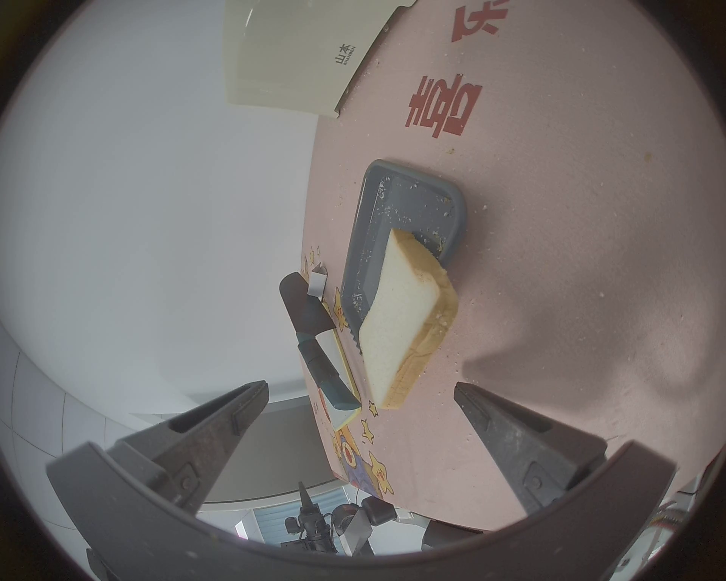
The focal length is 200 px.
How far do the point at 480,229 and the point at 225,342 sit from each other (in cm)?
92.8

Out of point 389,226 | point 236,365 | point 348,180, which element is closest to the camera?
point 389,226

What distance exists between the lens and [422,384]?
12.8cm

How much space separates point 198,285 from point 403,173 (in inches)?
25.78

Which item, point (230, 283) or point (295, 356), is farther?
point (295, 356)

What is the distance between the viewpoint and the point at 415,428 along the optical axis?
0.14 m

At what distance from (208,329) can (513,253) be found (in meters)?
0.88

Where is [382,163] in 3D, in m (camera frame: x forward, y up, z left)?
(0.126, 0.089, -0.014)

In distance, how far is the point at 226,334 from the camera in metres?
0.68

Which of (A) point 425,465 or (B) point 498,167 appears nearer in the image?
(B) point 498,167

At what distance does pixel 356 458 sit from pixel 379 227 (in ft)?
1.24

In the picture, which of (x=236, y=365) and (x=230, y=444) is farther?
(x=236, y=365)

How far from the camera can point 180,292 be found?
48.0 cm

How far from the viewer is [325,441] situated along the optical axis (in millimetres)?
571

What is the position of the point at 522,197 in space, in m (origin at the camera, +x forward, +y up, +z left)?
(0.062, 0.037, -0.065)

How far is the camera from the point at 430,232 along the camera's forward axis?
0.353 ft

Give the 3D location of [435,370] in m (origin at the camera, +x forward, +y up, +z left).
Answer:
(0.117, -0.053, -0.046)

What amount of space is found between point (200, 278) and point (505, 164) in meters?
0.69

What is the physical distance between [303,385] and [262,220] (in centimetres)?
125.3

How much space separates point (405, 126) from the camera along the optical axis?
0.384 feet

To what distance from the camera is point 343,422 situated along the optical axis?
31.1 cm

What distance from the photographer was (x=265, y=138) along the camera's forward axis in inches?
12.63

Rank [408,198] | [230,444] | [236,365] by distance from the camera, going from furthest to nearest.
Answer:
1. [236,365]
2. [408,198]
3. [230,444]
